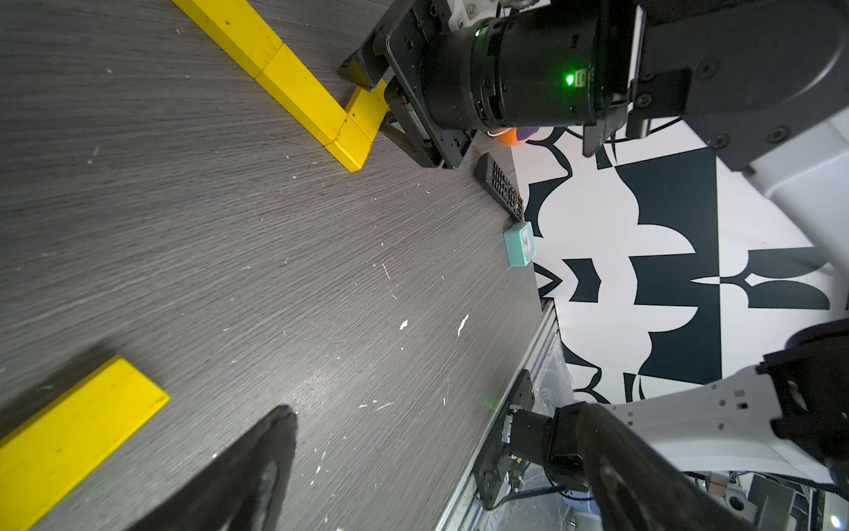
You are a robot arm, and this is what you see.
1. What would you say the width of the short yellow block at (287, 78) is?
About 0.033 m.
